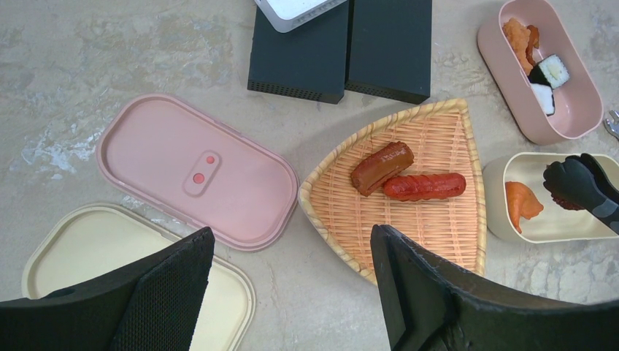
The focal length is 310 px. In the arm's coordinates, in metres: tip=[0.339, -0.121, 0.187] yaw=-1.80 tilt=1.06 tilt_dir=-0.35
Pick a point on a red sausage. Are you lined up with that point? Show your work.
Red sausage: pixel (426, 186)
Going straight down, the gripper lands at: (267, 237)
Gap right in the image ≈ 0.161 m
Gap up in the image ≈ 0.053 m
Image right, in the arm's axes = (cos(yaw), sin(yaw)) = (cos(-1.80), sin(-1.80)) = (-0.227, -0.974)
Image up, in the arm's axes = (-sin(yaw), cos(yaw)) = (0.974, -0.227)
Move = gap right × image right + gap up × image up = 0.161 × (-0.227, -0.974) + 0.053 × (0.974, -0.227) = (0.015, -0.169) m
New position = tip + move = (0.339, -0.121) + (0.015, -0.169) = (0.354, -0.290) m
Distance to move = √(0.015² + (-0.169)²) = 0.170 m
Lined up (within 0.02 m)? 0.170 ≥ 0.02, so no
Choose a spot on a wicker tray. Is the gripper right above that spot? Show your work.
Wicker tray: pixel (444, 224)
Going straight down, the gripper lands at: (267, 237)
Gap right in the image ≈ 0.196 m
Gap up in the image ≈ 0.016 m
Image right, in the arm's axes = (cos(yaw), sin(yaw)) = (cos(-1.80), sin(-1.80)) = (-0.227, -0.974)
Image up, in the arm's axes = (-sin(yaw), cos(yaw)) = (0.974, -0.227)
Move = gap right × image right + gap up × image up = 0.196 × (-0.227, -0.974) + 0.016 × (0.974, -0.227) = (-0.029, -0.195) m
New position = tip + move = (0.339, -0.121) + (-0.029, -0.195) = (0.310, -0.316) m
Distance to move = √((-0.029)² + (-0.195)²) = 0.197 m
Lined up (within 0.02 m)? 0.197 ≥ 0.02, so no
